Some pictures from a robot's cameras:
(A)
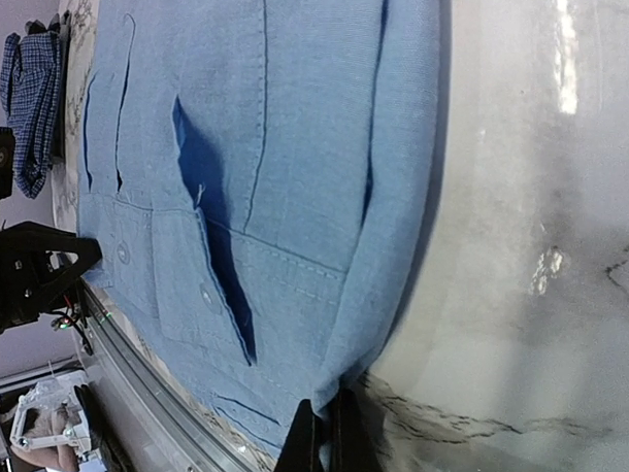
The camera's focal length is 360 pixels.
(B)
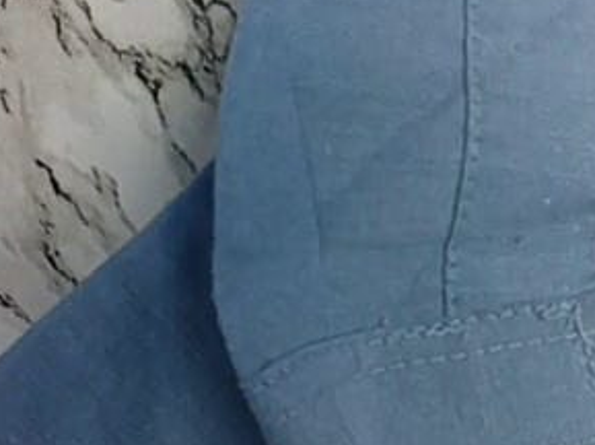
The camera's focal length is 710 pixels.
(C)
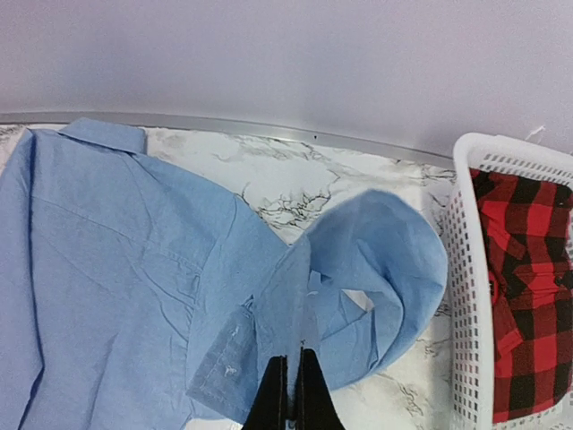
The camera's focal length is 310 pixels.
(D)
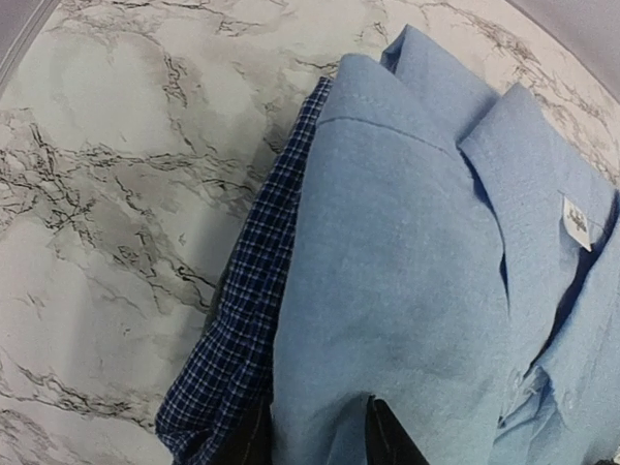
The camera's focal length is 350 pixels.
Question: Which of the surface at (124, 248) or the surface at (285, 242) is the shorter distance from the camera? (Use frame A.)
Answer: The surface at (285, 242)

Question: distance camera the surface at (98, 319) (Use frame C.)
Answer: 10.3 inches

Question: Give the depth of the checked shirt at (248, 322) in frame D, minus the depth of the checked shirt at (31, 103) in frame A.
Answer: -7.7 inches

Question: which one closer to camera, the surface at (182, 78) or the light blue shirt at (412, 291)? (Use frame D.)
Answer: The light blue shirt at (412, 291)

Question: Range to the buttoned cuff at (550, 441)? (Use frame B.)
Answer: 4.2 inches

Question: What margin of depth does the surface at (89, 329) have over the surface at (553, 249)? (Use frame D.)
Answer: 2.3 inches

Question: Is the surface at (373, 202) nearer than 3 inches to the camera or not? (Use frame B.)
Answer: No

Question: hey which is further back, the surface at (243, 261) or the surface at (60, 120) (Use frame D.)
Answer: The surface at (60, 120)

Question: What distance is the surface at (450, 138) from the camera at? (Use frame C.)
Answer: 13.5 inches

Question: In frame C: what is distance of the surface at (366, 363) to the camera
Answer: 8.3 inches

